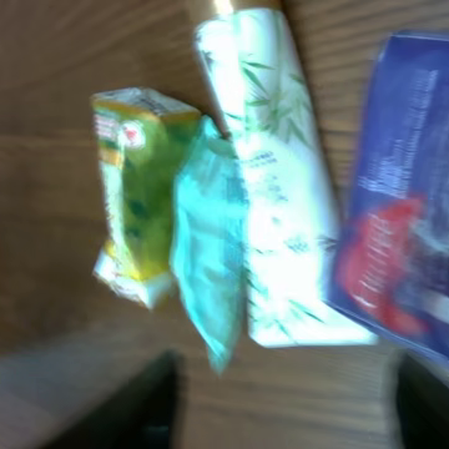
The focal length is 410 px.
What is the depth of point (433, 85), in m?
0.15
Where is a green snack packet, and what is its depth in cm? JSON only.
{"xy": [208, 268], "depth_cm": 22.5}
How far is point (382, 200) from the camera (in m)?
0.16
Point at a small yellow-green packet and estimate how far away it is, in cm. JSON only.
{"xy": [145, 124], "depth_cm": 22.4}
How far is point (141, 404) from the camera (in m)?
0.07
